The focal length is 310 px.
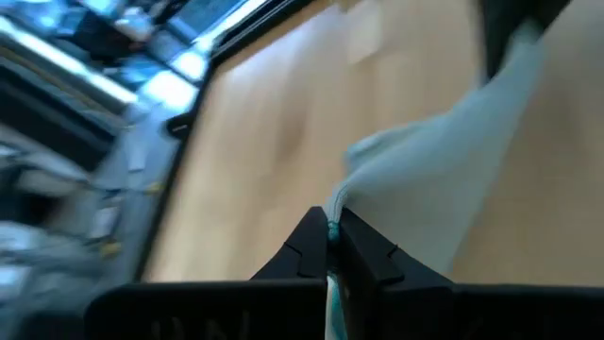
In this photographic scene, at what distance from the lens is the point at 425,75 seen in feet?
0.931

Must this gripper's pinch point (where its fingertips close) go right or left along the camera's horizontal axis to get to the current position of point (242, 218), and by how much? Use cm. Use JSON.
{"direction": "left", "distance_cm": 8.6}

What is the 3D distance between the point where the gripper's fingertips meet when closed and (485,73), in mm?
146

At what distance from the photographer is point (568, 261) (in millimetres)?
164

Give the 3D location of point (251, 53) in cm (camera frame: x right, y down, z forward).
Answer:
(-10.0, -22.5, 57.3)

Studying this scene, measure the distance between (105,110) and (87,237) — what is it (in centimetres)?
189.3

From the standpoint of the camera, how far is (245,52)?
0.593m

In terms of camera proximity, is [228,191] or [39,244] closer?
[228,191]

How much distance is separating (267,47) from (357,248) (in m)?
0.529

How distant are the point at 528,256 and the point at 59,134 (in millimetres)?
5006

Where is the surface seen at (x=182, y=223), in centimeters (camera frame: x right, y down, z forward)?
(-18.4, 7.6, 45.9)

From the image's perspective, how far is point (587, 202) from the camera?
0.169 m

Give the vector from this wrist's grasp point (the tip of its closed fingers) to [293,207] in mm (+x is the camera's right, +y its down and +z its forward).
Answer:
(-22, 17, 211)

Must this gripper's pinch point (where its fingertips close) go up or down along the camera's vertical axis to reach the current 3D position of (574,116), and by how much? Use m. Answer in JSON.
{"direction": "up", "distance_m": 0.055}

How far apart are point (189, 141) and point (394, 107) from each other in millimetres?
420

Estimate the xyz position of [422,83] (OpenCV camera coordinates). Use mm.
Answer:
(109, -83, 282)

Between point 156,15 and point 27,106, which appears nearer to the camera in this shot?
point 156,15

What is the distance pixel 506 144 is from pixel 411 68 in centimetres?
12.8

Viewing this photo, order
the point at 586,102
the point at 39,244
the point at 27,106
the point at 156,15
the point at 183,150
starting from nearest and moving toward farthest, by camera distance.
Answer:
the point at 586,102 → the point at 183,150 → the point at 156,15 → the point at 39,244 → the point at 27,106

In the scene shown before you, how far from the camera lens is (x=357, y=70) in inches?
13.87

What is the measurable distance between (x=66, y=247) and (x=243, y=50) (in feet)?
10.836

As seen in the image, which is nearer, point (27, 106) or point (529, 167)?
point (529, 167)

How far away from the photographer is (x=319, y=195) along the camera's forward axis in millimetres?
304

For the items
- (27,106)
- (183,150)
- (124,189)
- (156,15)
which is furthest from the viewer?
(27,106)

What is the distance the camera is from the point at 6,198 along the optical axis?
2674 mm

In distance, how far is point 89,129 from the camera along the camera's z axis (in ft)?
13.334

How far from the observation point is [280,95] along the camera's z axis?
437 millimetres
